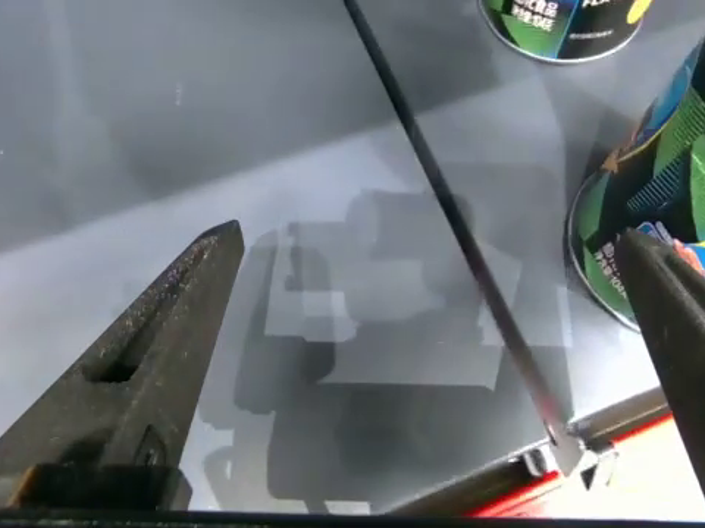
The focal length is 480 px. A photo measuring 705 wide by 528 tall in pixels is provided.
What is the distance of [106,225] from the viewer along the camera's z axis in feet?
0.57

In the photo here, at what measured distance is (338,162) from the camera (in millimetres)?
177

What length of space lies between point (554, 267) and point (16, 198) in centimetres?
19.1

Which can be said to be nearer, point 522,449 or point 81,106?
point 522,449

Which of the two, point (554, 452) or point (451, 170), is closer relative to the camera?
point (554, 452)

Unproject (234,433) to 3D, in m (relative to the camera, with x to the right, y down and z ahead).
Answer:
(-0.035, 0.050, 0.145)

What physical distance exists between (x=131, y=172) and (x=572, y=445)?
0.18 meters

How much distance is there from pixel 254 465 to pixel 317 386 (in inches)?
1.12

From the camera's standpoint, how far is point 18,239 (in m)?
0.17

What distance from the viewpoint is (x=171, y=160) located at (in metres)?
0.18

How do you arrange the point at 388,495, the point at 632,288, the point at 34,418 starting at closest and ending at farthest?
the point at 34,418 → the point at 632,288 → the point at 388,495

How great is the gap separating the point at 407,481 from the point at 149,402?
83mm

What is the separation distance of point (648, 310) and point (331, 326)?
90 mm

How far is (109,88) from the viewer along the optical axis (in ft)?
0.65

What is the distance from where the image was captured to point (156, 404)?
0.09 meters

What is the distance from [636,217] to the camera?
126 millimetres

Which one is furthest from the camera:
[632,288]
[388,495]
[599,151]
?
[599,151]

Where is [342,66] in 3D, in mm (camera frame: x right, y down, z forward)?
(-3, -79, 193)

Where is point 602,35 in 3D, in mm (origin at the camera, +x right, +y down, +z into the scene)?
(96, -88, 177)

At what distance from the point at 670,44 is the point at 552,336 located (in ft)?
0.46

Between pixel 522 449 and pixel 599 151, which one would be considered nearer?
pixel 522 449

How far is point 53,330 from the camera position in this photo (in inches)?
6.35

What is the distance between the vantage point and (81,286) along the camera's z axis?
166 mm
